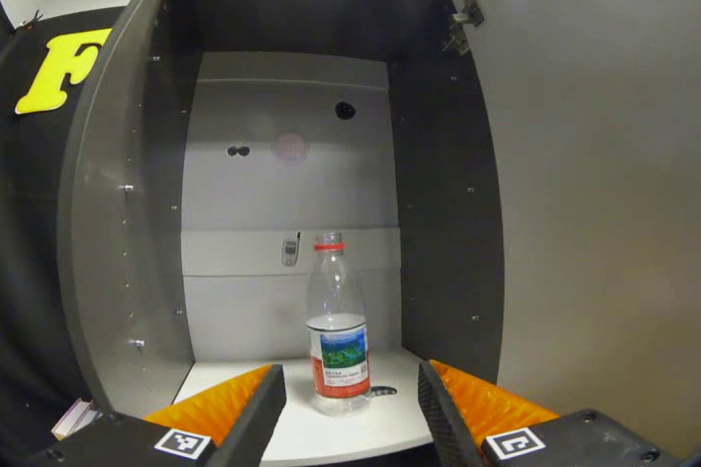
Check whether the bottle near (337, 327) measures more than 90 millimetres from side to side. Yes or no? no
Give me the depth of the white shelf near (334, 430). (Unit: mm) 252 millimetres or so.
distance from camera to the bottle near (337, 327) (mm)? It's roughly 289 millimetres from the lens.
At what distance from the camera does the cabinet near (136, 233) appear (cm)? Somewhere near 25.9 centimetres.
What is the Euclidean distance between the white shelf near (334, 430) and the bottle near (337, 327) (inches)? Best guess: 5.1 inches.
